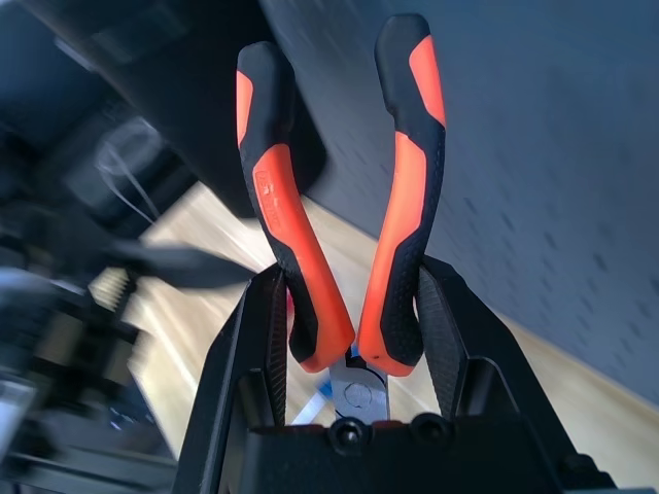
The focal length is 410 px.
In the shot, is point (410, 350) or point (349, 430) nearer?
point (349, 430)

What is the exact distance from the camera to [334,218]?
470 mm

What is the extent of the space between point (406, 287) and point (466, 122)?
0.114 meters

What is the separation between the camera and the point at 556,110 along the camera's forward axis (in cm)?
15.2

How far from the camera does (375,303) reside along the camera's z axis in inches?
4.47

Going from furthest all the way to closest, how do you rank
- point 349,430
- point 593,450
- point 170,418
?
point 170,418 > point 593,450 > point 349,430

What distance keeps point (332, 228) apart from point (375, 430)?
403 millimetres

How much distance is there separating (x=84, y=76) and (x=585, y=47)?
158.3cm

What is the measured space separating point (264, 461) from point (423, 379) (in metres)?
0.305

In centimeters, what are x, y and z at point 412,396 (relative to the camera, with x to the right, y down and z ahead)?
(7.2, 12.4, 33.5)

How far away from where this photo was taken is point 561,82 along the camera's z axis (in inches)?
5.57

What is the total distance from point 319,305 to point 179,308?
421mm

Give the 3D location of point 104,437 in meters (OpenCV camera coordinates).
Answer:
(-0.651, 0.563, 1.190)

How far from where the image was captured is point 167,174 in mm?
879

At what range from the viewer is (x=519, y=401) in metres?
0.072

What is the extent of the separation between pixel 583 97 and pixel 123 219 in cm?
89.0

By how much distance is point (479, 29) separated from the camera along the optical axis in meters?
0.147

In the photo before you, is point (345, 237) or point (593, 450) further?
point (345, 237)

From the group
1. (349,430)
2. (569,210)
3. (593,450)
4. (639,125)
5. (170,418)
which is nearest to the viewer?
(349,430)

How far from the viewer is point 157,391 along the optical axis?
432 millimetres

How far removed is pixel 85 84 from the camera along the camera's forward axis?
4.446 feet

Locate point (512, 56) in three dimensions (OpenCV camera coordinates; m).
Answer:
(0.068, -0.069, 0.147)
